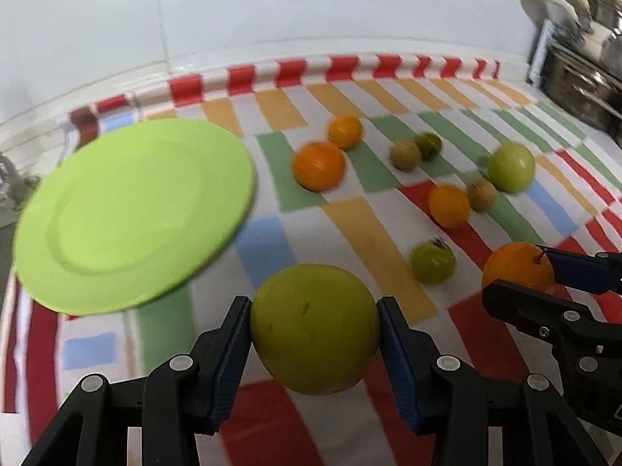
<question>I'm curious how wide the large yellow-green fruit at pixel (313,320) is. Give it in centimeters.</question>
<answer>Roughly 4.6 centimeters.</answer>
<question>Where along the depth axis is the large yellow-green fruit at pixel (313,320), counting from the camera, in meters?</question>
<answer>Roughly 0.097 meters.</answer>
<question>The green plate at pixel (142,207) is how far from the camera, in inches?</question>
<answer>Roughly 8.9 inches.</answer>
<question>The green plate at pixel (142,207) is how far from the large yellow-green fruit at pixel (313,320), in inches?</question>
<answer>Roughly 7.6 inches.</answer>
